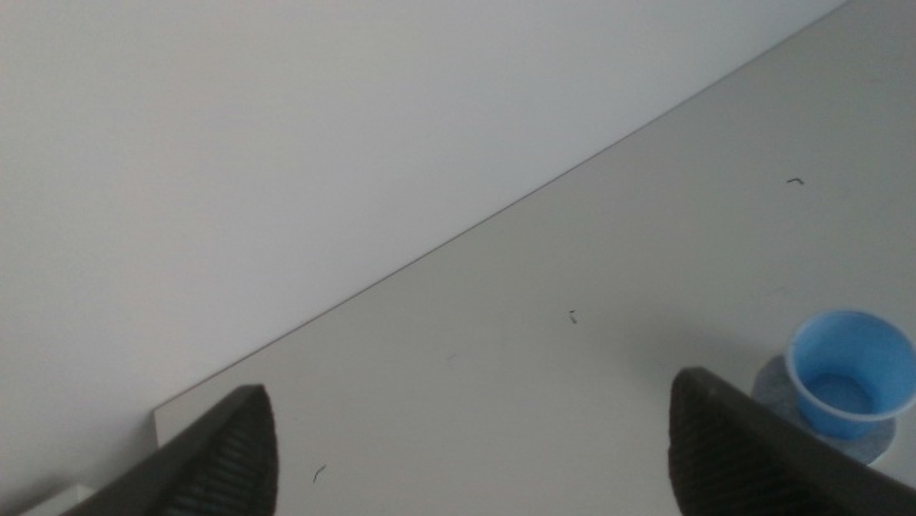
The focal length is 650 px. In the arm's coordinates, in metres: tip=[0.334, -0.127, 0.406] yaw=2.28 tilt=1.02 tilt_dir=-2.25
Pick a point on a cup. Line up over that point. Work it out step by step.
Cup: at (852, 374)
Spot straight below the gripper: below the picture
Error right in the picture ≈ 0.169 m
Error up in the picture ≈ 0.149 m
Picture right, in the arm's axes = (cos(yaw), sin(yaw)) = (cos(2.28), sin(2.28)) = (-0.651, 0.759)
Picture up, in the arm's axes = (-sin(yaw), cos(yaw)) = (-0.759, -0.651)
Move = error right · picture right + error up · picture up = 0.169 · (-0.651, 0.759) + 0.149 · (-0.759, -0.651) = (-0.223, 0.031) m
Goal = tip + move = (0.334, -0.127) + (-0.223, 0.031) = (0.111, -0.096) m
Length of the move = √((-0.223)² + 0.031²) = 0.225 m
Lined up before the move (within 0.02 m)? 0.225 ≥ 0.02, so no
